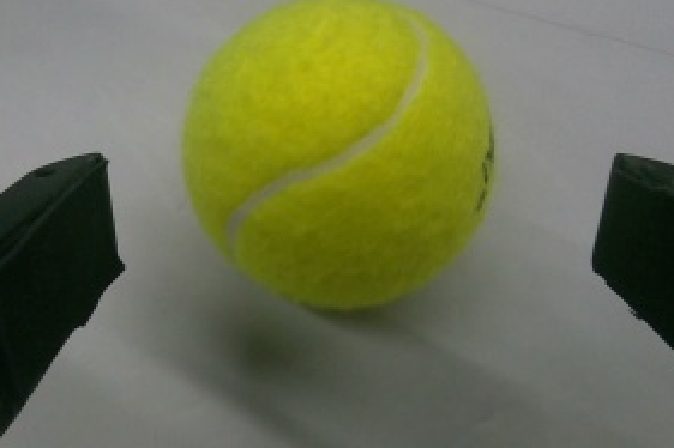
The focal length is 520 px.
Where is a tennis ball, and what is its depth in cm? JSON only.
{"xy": [339, 142], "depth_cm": 8.3}
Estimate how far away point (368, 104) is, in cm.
8.4
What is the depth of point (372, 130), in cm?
8.4
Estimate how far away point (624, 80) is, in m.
0.179
